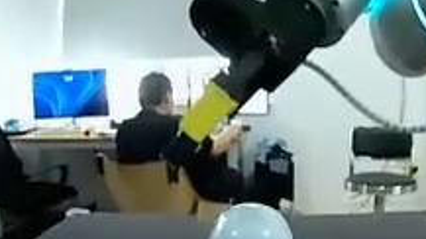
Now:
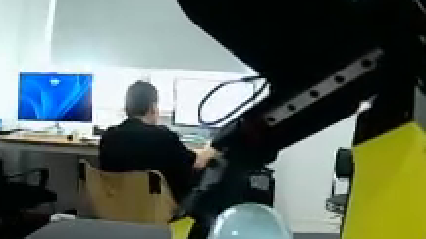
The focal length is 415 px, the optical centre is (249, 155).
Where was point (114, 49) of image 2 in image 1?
[126, 42]
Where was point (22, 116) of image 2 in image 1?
[39, 114]
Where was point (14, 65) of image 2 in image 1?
[27, 65]
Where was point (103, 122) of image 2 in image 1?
[118, 115]
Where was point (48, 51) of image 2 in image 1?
[59, 49]
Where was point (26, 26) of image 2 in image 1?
[35, 26]
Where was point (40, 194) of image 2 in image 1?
[61, 191]
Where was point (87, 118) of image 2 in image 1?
[103, 112]
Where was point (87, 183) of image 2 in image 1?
[106, 176]
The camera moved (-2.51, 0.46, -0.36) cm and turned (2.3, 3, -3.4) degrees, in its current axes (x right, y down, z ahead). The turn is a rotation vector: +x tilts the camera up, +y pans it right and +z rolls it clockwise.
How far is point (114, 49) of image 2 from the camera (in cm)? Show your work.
In image 1: (126, 42)
Lens distortion: too large to triangulate
Depth ~ 288.1 cm
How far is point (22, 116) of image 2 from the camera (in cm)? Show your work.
In image 1: (39, 114)
Lens distortion: too large to triangulate
Depth ~ 270.1 cm
